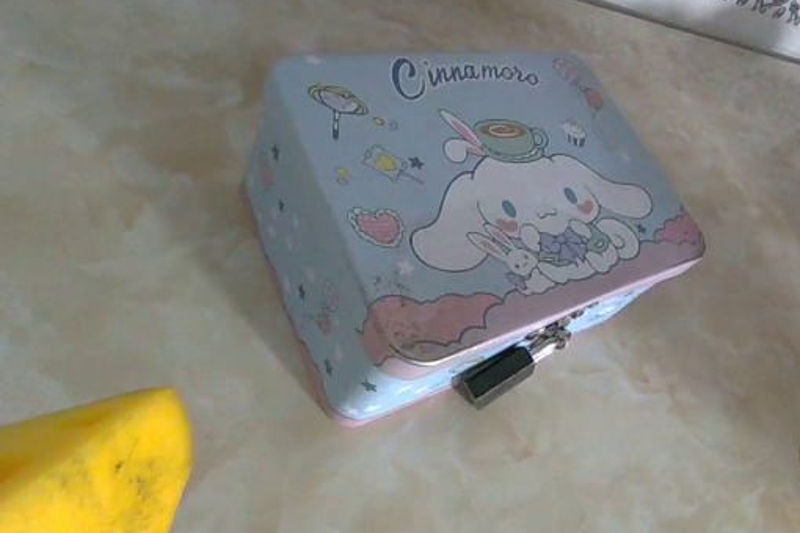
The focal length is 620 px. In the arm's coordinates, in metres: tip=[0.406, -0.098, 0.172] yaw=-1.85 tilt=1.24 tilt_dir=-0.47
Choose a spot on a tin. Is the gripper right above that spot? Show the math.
Tin: pixel (472, 209)
Spot straight below the gripper: below the image
Gap right in the image: about 0.031 m
Gap up in the image: about 0.115 m
Image right, in the arm's axes = (cos(yaw), sin(yaw)) = (cos(-1.85), sin(-1.85)) = (-0.276, -0.961)
Image up, in the arm's axes = (-sin(yaw), cos(yaw)) = (0.961, -0.276)
Move = gap right * image right + gap up * image up = 0.031 * (-0.276, -0.961) + 0.115 * (0.961, -0.276) = (0.102, -0.062) m
New position = tip + move = (0.406, -0.098) + (0.102, -0.062) = (0.508, -0.160) m
Length of the move = sqrt(0.102^2 + (-0.062)^2) = 0.119 m
Lined up (within 0.02 m)? 0.119 >= 0.02, so no
